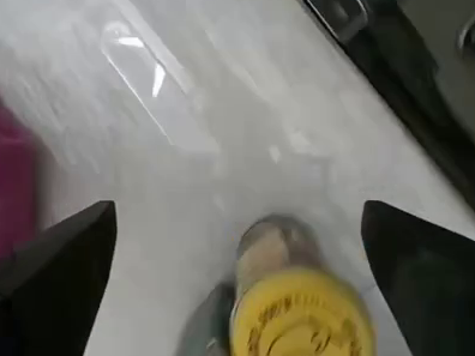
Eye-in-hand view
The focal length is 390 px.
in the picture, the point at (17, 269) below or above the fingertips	Below.
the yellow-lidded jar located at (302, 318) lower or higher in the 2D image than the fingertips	Lower.
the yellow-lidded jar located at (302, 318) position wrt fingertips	Right 22 mm, down 41 mm, forward 7 mm.
